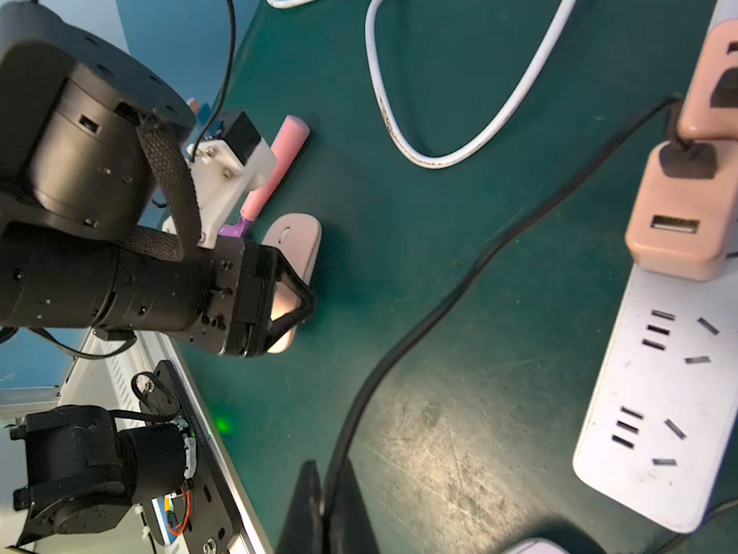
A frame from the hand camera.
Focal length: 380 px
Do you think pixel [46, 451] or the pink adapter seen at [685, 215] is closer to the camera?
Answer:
The pink adapter seen at [685, 215].
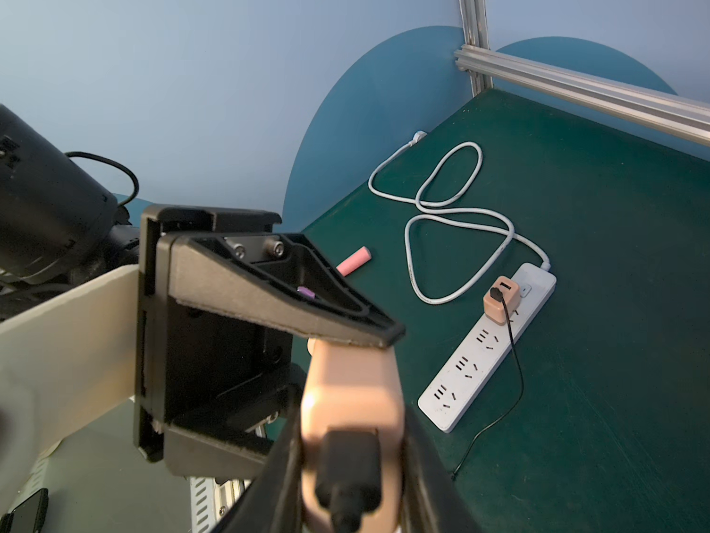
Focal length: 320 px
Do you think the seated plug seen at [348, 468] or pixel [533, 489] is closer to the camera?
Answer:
The seated plug seen at [348, 468].
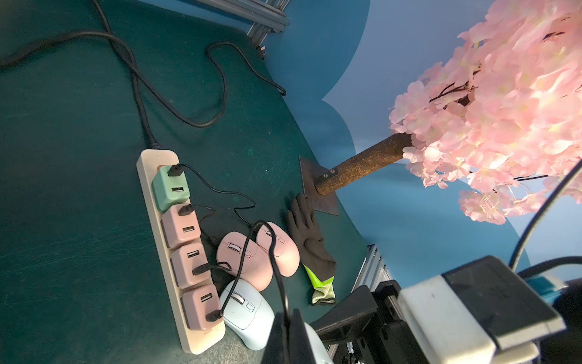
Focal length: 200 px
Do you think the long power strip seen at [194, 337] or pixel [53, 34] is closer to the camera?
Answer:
The long power strip seen at [194, 337].
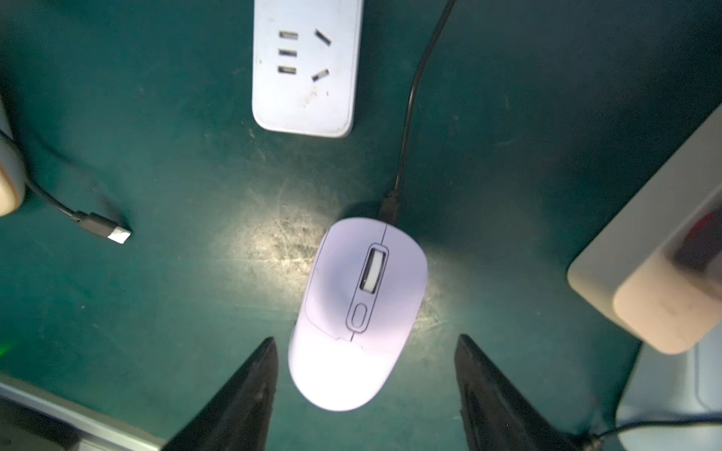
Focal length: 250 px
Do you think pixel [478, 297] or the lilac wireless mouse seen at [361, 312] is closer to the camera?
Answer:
The lilac wireless mouse seen at [361, 312].
